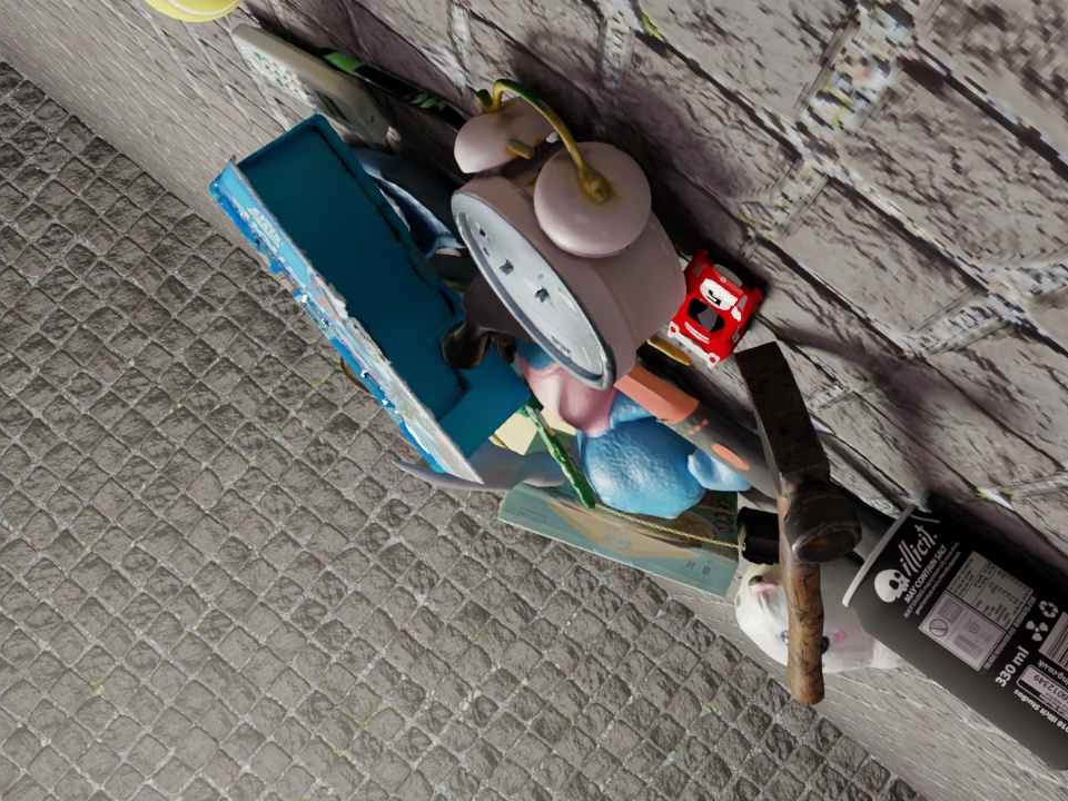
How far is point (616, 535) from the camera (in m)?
0.847
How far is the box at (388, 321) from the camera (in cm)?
66.0
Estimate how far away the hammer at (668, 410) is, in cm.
62.5
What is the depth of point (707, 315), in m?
0.501
